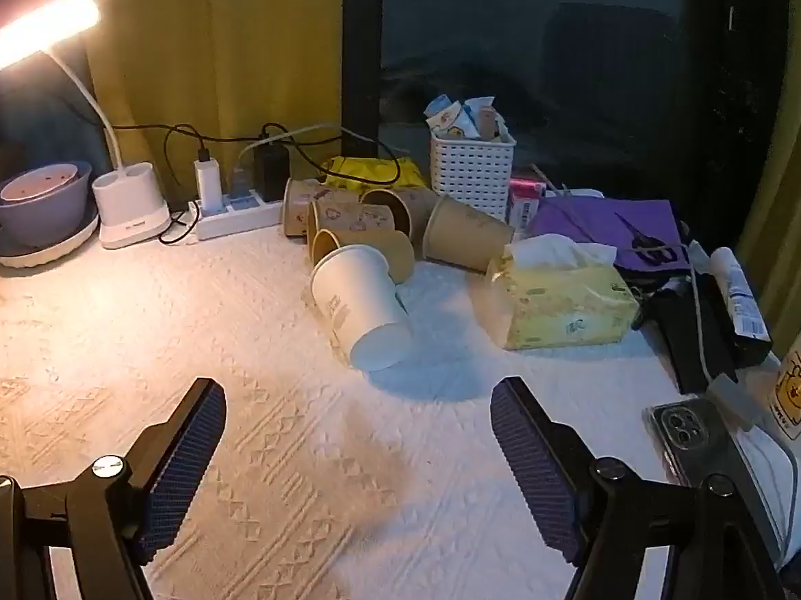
Query: If the image were flipped top-to-bottom, would the desk lamp lie to the left or right of the white paper cup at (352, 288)?
Result: left
Query: If the camera were level and pointing due north, would the purple bowl at (44, 220) be toward the east or west?
Result: west
Query: Which direction, right or left in the image, do you nudge the desk lamp to move it nearer the white paper cup?
Result: right
